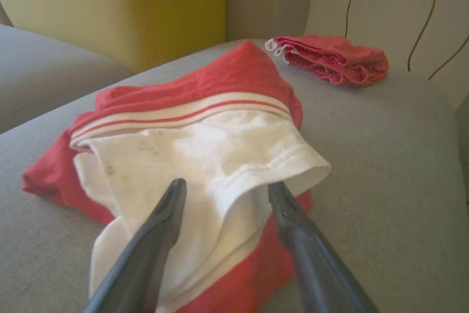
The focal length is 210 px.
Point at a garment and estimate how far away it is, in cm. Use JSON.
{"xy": [348, 64], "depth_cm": 27.4}
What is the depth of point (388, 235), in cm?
16.2
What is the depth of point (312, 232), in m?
0.07
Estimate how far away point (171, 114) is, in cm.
14.9
